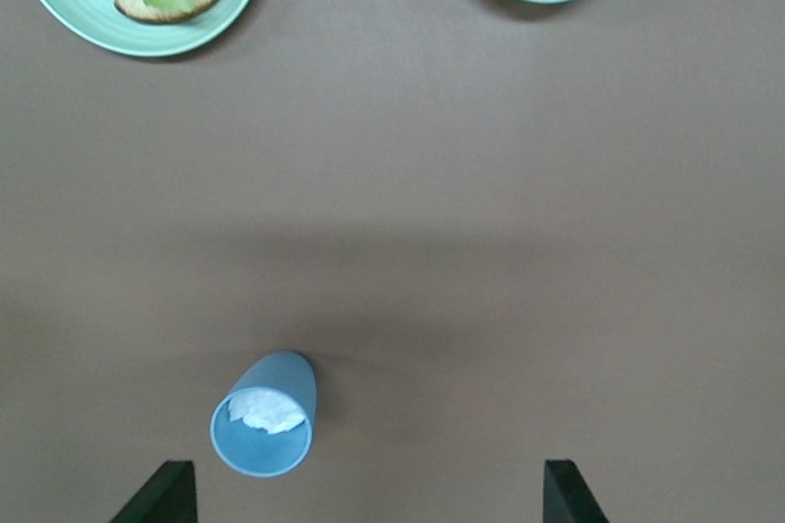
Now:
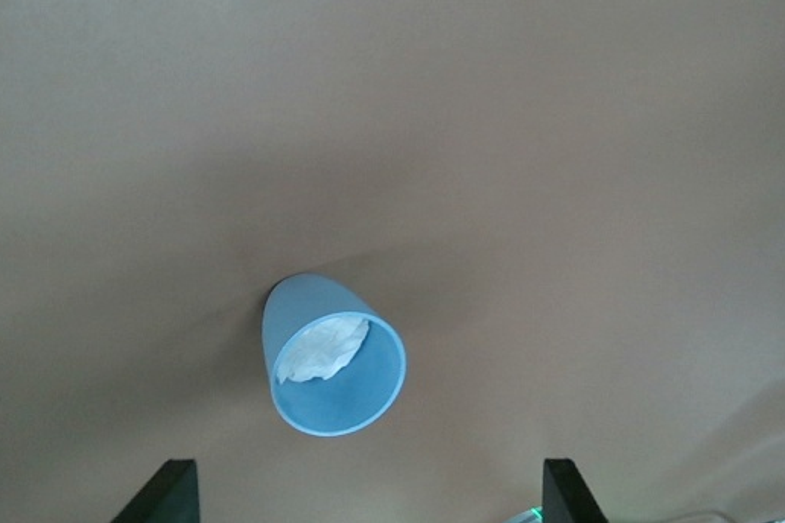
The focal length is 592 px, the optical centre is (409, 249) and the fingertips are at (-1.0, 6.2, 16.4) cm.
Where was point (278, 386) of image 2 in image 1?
[224, 419]
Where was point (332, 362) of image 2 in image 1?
[277, 423]
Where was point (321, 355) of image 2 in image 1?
[272, 414]
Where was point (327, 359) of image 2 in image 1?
[275, 420]
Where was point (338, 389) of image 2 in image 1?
[269, 444]
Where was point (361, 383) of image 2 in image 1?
[284, 448]
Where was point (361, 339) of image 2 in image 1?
[302, 418]
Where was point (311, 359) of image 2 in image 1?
[263, 414]
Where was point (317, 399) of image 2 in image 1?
[250, 443]
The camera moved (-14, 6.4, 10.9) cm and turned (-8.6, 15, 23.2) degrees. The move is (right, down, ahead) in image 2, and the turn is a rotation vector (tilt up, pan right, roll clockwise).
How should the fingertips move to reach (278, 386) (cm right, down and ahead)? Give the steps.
Match in image 1: (224, 419)
Lens distortion: small
Without the rotation = (224, 419) rotated by (8.6, -15, -23.2) degrees = (125, 435)
Shift in x = 125 - 278 = -153 px
Pixels from centre = 125 - 409 = -284 px
Depth = (focal length · move right - pixels from centre · move ahead) / shift = (592 · (-14) - (-284) · 10.9) / (-153) = (-8288 - (-3095.6)) / (-153) = -5192.4 / (-153) = 33.9 cm
Right of the camera = (x - centre x) · depth / focal length = (278 - 409) · 33.9 / 592 = -7.5 cm
Down from the camera = (y - centre y) · depth / focal length = (386 - 249) · 33.9 / 592 = 7.8 cm
Offset = (right, down, depth) - fingertips = (-7.5, 7.8, 33.9) - (-1.0, 6.2, 16.4) = (-6.5, 1.6, 17.5) cm
Is that point where the fingertips would close? no
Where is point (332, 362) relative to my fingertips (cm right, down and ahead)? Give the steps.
Match in image 1: (277, 423)
Lens distortion: small
Without the rotation = (277, 423) rotated by (8.6, -15, -23.2) degrees = (182, 412)
Shift in x = 182 - 332 = -150 px
Pixels from centre = 182 - 409 = -227 px
Depth = (focal length · move right - pixels from centre · move ahead) / shift = (592 · (-14) - (-227) · 10.9) / (-150) = (-8288 - (-2474.3)) / (-150) = -5813.7 / (-150) = 38.8 cm
Right of the camera = (x - centre x) · depth / focal length = (332 - 409) · 38.8 / 592 = -5.0 cm
Down from the camera = (y - centre y) · depth / focal length = (362 - 249) · 38.8 / 592 = 7.4 cm
Offset = (right, down, depth) - fingertips = (-5.0, 7.4, 38.8) - (-1.0, 6.2, 16.4) = (-4.0, 1.2, 22.4) cm
Is that point where the fingertips would close? no
